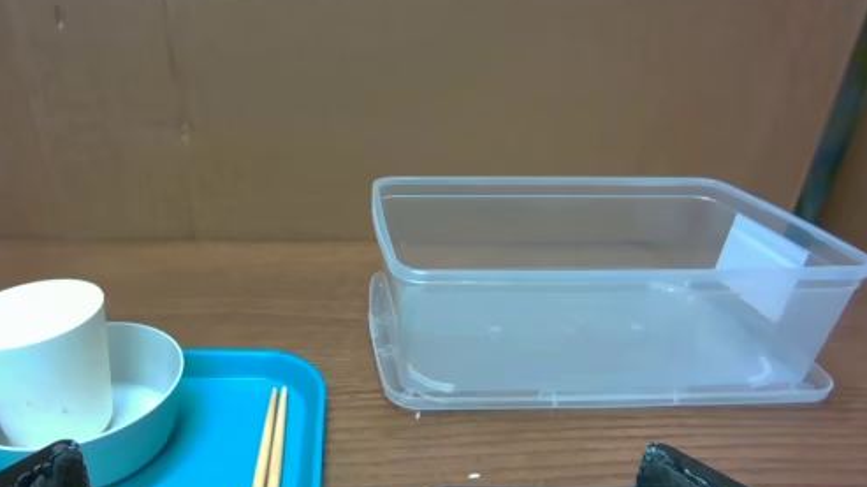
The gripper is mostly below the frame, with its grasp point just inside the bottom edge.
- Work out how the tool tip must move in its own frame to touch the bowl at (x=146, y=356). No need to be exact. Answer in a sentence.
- The hand-frame displacement from the fingertips to the bowl at (x=146, y=356) is 0.14 m left, 0.14 m down and 0.25 m forward.
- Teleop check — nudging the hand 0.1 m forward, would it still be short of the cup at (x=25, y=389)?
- Yes.
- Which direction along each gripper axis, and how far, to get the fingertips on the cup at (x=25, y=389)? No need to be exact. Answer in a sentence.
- Measured from the fingertips in the tool frame, the cup at (x=25, y=389) lies 0.17 m left, 0.11 m down and 0.17 m forward.
